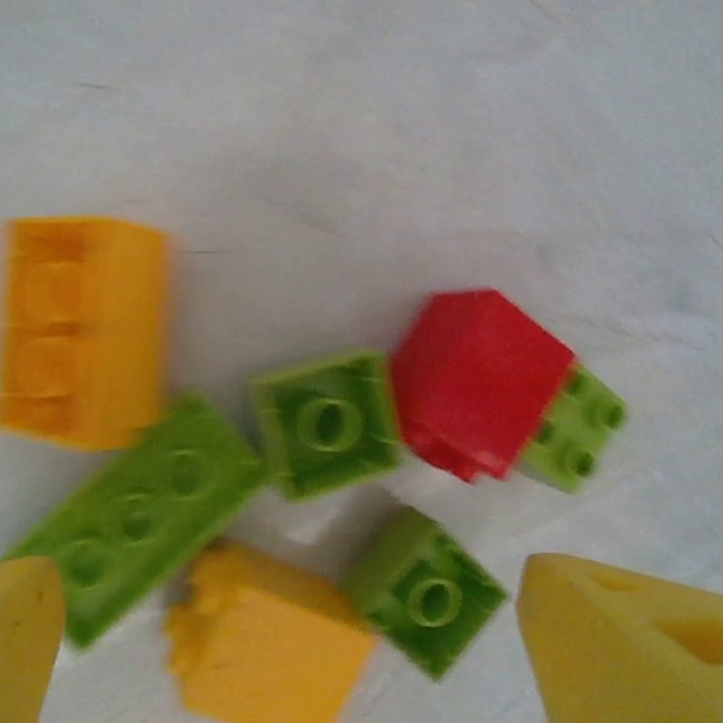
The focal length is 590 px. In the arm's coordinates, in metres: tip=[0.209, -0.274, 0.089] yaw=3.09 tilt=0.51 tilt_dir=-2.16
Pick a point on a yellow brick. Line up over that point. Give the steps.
Yellow brick: at (271, 646)
Going straight down, the gripper lands at: (224, 497)
Gap right in the image ≈ 0.008 m
Gap up in the image ≈ -0.031 m
Image right, in the arm's axes = (cos(yaw), sin(yaw)) = (cos(3.09), sin(3.09)) = (-0.999, 0.052)
Image up, in the arm's axes = (-sin(yaw), cos(yaw)) = (-0.052, -0.999)
Move = gap right × image right + gap up × image up = 0.008 × (-0.999, 0.052) + (-0.031) × (-0.052, -0.999) = (-0.006, 0.031) m
Target = tip + move = (0.209, -0.274) + (-0.006, 0.031) = (0.203, -0.243) m
Length of the move = √((-0.006)² + 0.031²) = 0.032 m
Lined up before moving (within 0.02 m)? 0.032 ≥ 0.02, so no
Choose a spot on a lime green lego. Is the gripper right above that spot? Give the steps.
Lime green lego: at (164, 497)
Going straight down, the gripper lands at: (224, 497)
Gap right in the image ≈ -0.015 m
Gap up in the image ≈ 0.001 m
Image right, in the arm's axes = (cos(yaw), sin(yaw)) = (cos(3.09), sin(3.09)) = (-0.999, 0.052)
Image up, in the arm's axes = (-sin(yaw), cos(yaw)) = (-0.052, -0.999)
Move = gap right × image right + gap up × image up = -0.015 × (-0.999, 0.052) + 0.001 × (-0.052, -0.999) = (0.015, -0.002) m
Target = tip + move = (0.209, -0.274) + (0.015, -0.002) = (0.224, -0.276) m
Length of the move = √(0.015² + (-0.002)²) = 0.015 m
Lined up (within 0.02 m)? 0.015 < 0.02, so yes
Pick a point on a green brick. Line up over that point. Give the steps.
Green brick: at (419, 588)
Going straight down, the gripper lands at: (224, 497)
Gap right in the image ≈ 0.049 m
Gap up in the image ≈ -0.025 m
Image right, in the arm's axes = (cos(yaw), sin(yaw)) = (cos(3.09), sin(3.09)) = (-0.999, 0.052)
Image up, in the arm's axes = (-sin(yaw), cos(yaw)) = (-0.052, -0.999)
Move = gap right × image right + gap up × image up = 0.049 × (-0.999, 0.052) + (-0.025) × (-0.052, -0.999) = (-0.048, 0.028) m
Target = tip + move = (0.209, -0.274) + (-0.048, 0.028) = (0.161, -0.246) m
Length of the move = √((-0.048)² + 0.028²) = 0.056 m
Lined up before moving (within 0.02 m)? 0.056 ≥ 0.02, so no
